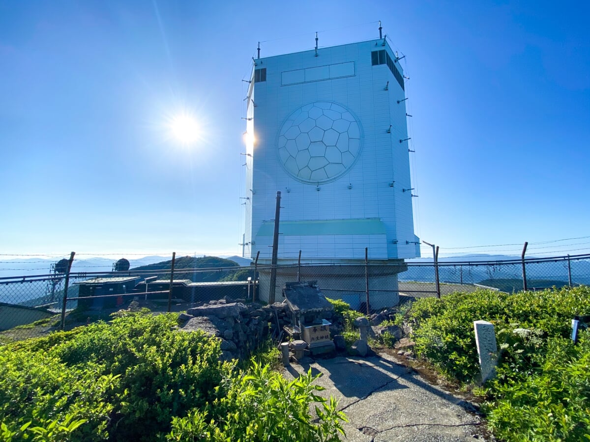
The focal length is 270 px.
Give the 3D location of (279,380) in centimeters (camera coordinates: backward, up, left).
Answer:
(-219, -131, 13)

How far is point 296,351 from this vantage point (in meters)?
6.02

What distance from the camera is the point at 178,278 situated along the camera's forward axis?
21.0m

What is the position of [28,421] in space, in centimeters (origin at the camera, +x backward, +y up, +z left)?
(-170, -128, 170)

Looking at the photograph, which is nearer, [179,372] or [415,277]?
[179,372]

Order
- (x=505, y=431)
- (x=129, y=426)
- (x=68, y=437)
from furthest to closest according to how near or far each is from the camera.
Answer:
(x=505, y=431), (x=129, y=426), (x=68, y=437)

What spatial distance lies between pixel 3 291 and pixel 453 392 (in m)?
9.17

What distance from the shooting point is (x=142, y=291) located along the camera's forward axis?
16828mm

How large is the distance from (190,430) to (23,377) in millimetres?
1435

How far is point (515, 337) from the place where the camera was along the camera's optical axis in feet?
12.6

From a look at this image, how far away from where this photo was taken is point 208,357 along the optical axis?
2979mm

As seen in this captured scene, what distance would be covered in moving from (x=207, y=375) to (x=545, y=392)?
3379 mm

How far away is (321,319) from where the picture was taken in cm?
661

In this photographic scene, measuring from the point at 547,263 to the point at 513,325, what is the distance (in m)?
5.42

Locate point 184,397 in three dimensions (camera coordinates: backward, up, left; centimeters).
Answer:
(-239, -158, 99)

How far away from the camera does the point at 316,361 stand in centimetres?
603

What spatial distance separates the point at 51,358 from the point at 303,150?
17.3 meters

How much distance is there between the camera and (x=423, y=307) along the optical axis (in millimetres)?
6766

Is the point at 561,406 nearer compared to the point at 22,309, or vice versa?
the point at 561,406

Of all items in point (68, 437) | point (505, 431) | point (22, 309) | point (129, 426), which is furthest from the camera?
point (22, 309)

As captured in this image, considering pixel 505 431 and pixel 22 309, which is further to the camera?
pixel 22 309

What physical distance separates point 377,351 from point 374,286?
440 inches

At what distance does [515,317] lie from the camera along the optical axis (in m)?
4.45
